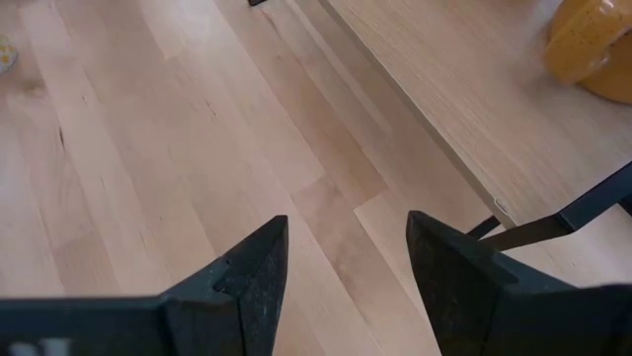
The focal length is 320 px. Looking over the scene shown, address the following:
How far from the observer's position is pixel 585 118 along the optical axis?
19.8 cm

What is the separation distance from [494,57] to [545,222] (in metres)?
0.12

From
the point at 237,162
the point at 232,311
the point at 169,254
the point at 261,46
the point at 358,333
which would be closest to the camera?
the point at 232,311

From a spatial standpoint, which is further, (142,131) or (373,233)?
(142,131)

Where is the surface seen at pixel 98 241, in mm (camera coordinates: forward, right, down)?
(323, -221, 63)

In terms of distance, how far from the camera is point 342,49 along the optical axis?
0.41 meters

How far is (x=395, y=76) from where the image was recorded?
214 mm

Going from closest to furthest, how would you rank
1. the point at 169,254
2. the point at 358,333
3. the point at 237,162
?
the point at 358,333
the point at 169,254
the point at 237,162

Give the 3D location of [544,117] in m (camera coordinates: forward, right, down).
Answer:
(0.199, 0.144, -0.039)

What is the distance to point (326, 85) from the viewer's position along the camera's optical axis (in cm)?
38.6

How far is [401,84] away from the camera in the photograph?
212mm

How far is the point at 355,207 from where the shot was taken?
33.2cm

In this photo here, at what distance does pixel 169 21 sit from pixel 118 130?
0.552 feet

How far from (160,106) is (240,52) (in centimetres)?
11.9

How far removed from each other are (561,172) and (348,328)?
21.0 cm

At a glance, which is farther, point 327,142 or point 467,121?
point 327,142

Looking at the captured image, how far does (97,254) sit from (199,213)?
0.11m

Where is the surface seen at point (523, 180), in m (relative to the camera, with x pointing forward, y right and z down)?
(0.185, 0.122, 0.001)

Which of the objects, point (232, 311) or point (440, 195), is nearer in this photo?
point (232, 311)

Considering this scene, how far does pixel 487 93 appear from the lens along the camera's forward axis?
206 millimetres

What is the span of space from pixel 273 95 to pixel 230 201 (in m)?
0.14

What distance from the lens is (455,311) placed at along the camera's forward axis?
0.249ft

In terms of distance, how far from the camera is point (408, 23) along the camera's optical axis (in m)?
0.23
